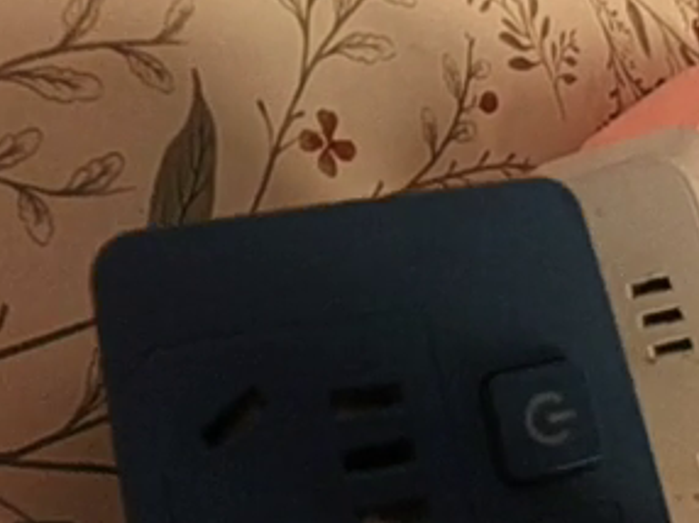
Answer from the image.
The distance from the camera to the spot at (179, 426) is 79 mm.
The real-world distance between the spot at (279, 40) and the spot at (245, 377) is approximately 106 mm.
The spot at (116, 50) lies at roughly 145 mm from the camera.
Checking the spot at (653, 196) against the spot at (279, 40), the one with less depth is the spot at (653, 196).
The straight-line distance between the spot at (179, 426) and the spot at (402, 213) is 31 mm.
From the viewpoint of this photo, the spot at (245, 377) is 81 mm away.
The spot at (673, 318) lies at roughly 141 mm from the camera.
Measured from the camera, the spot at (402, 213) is 87 mm away.
